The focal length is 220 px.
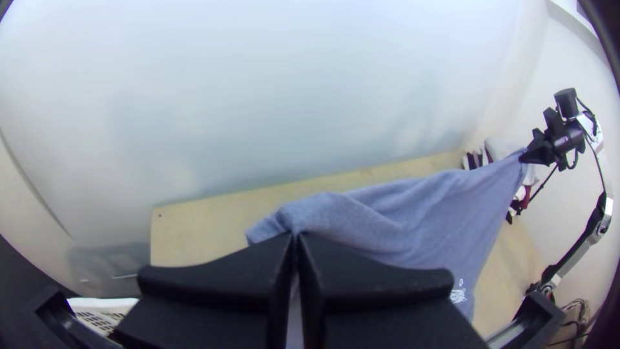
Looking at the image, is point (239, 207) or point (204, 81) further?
point (239, 207)

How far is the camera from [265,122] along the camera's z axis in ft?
1.537

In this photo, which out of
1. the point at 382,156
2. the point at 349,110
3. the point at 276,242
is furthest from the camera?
the point at 382,156

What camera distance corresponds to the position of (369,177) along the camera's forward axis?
2.029 feet

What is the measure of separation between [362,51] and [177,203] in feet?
1.890

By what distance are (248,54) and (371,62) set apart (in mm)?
280

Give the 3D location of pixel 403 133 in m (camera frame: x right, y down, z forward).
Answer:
(0.366, -0.152, 0.671)

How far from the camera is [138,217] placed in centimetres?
50.3

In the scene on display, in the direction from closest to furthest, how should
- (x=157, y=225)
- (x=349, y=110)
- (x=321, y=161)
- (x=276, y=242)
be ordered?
(x=276, y=242)
(x=157, y=225)
(x=349, y=110)
(x=321, y=161)

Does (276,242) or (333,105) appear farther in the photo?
(333,105)

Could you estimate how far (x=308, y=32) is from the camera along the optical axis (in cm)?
35.3

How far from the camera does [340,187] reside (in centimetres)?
58.4

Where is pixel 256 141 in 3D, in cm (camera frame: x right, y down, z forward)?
(-8.7, -8.4, 49.5)

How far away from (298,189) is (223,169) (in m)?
0.193

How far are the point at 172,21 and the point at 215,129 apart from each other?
24.0cm

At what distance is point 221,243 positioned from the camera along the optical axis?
17.43 inches

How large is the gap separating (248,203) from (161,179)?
221mm

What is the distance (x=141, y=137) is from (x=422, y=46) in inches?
27.81

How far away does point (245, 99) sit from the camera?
41.3cm

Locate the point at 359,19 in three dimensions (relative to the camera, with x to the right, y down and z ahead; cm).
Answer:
(13.2, -32.4, 35.5)

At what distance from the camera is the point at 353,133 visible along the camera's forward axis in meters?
0.589

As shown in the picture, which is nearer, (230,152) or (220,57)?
(220,57)

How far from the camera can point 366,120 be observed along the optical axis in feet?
1.870
